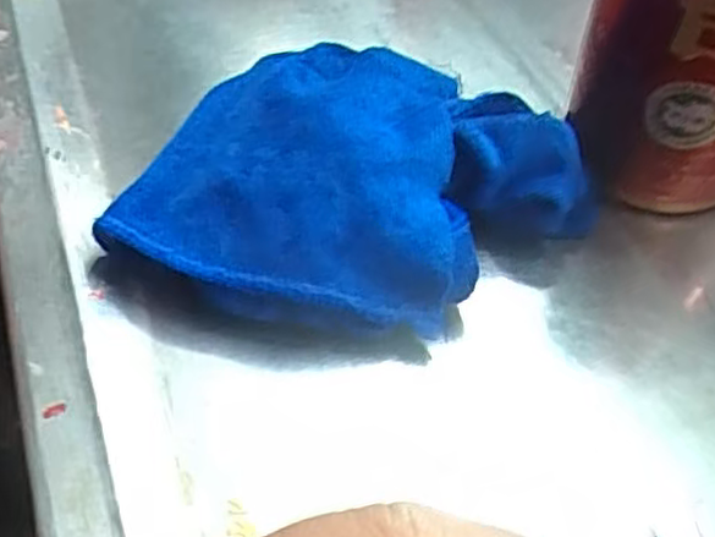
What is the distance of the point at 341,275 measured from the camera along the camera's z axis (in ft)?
0.902

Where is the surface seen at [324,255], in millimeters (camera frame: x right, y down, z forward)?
(-11, -4, 275)

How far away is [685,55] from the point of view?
0.273 meters

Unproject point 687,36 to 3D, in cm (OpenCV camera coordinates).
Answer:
(10.1, -7.1, 26.6)

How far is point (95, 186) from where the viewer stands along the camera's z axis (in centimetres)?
33.0

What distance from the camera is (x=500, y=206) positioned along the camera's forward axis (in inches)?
11.77

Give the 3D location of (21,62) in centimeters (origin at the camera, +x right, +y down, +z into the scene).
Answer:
(-14.2, -8.7, 35.6)

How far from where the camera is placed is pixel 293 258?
0.275 meters

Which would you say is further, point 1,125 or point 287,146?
point 1,125

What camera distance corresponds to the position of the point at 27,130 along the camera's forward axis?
33.4cm

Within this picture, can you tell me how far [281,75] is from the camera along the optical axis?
1.030ft

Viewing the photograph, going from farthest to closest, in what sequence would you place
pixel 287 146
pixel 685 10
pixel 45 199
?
pixel 45 199
pixel 287 146
pixel 685 10

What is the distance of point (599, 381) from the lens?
46.1 cm

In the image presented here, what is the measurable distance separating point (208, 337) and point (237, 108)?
0.284ft

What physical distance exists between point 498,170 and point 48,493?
17.8cm

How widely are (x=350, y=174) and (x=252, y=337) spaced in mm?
65

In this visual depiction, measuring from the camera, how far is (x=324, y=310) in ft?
0.908

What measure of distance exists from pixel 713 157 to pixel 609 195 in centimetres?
3.8

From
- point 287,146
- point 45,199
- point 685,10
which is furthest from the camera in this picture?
point 45,199

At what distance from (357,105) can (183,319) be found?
0.307 feet

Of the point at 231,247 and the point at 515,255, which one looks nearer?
the point at 231,247

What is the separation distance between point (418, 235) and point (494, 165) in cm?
4.1
